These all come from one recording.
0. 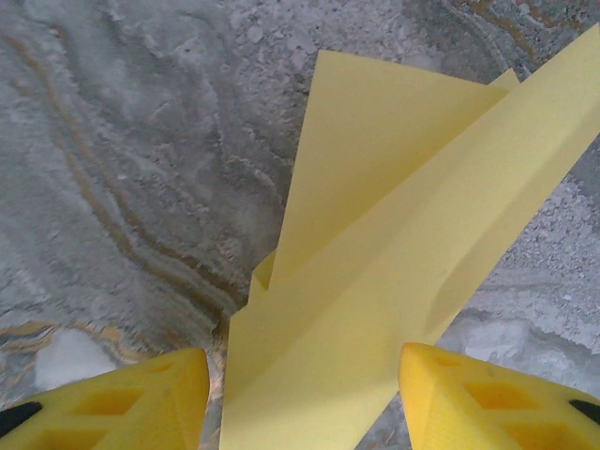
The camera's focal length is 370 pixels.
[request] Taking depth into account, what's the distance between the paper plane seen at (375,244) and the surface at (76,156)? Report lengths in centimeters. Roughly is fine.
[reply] 8 centimeters
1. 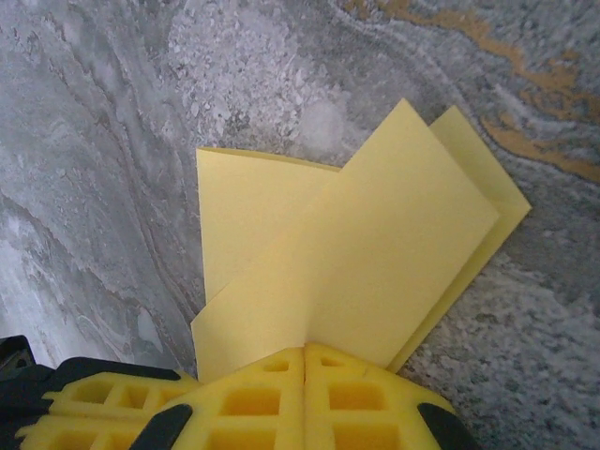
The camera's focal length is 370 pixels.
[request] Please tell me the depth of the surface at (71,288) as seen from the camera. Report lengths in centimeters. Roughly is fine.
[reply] 23 centimeters
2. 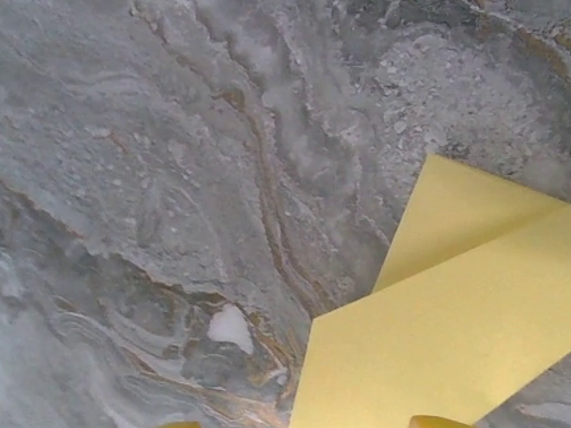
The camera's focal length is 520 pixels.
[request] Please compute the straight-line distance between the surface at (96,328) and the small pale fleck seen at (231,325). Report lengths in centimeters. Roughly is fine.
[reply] 7 centimeters
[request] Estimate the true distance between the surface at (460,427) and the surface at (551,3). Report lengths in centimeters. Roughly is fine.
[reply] 13 centimeters
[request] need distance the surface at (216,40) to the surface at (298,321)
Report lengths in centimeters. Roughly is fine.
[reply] 11 centimeters
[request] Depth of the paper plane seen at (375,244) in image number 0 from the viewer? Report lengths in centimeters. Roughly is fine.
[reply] 10 centimeters
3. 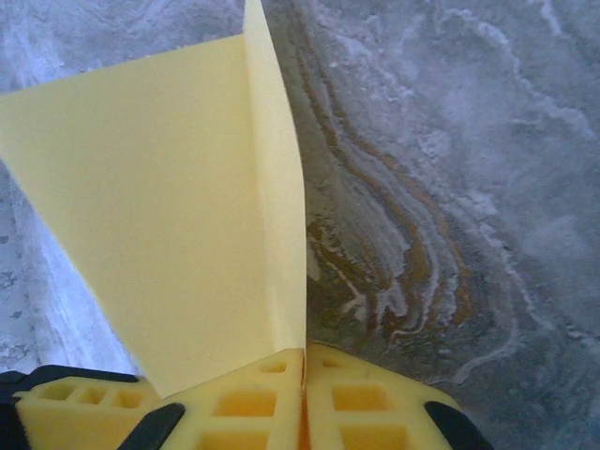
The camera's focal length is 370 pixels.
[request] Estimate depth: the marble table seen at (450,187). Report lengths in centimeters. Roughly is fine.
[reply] 8 centimeters
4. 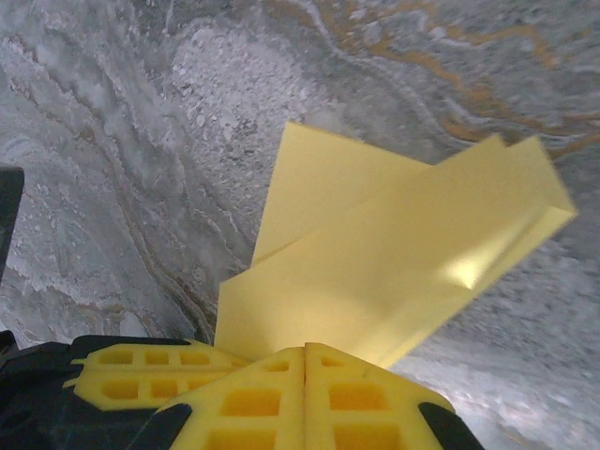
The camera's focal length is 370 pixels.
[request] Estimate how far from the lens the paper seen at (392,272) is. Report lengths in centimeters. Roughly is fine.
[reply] 10 centimeters
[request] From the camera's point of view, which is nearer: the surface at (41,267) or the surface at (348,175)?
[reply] the surface at (348,175)
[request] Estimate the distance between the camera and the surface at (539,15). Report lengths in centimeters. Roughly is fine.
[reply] 8 centimeters
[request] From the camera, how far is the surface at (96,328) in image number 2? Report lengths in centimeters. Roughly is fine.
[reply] 24 centimeters
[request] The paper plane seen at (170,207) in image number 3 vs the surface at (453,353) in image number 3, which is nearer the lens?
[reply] the surface at (453,353) in image number 3
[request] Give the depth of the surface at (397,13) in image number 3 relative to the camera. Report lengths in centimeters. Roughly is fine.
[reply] 8 centimeters
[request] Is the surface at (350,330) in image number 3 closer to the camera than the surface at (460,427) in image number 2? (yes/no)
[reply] no
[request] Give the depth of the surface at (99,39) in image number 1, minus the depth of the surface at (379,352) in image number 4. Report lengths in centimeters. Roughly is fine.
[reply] 3 centimeters
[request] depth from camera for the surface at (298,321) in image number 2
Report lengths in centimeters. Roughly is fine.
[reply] 19 centimeters
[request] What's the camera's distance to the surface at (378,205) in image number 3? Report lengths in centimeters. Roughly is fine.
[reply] 9 centimeters
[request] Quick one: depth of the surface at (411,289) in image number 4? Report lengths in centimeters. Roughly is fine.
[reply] 10 centimeters
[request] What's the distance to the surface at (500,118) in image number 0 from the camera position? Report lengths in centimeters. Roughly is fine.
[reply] 10 centimeters
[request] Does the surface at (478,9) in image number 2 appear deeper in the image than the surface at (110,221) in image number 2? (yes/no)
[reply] no
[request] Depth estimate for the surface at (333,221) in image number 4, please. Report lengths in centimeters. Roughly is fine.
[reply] 11 centimeters
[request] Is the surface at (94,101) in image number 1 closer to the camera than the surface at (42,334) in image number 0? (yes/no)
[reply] no
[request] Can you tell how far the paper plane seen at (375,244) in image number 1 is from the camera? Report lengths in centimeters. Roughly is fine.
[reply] 7 centimeters
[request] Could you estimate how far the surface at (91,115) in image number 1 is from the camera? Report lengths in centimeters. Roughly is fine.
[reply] 16 centimeters
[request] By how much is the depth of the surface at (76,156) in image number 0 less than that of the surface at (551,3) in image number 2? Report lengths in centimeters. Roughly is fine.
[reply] 6 centimeters
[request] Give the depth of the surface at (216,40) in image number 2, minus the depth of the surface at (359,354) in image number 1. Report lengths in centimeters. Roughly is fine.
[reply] 12 centimeters
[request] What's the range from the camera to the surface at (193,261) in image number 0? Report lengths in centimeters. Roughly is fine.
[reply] 10 centimeters
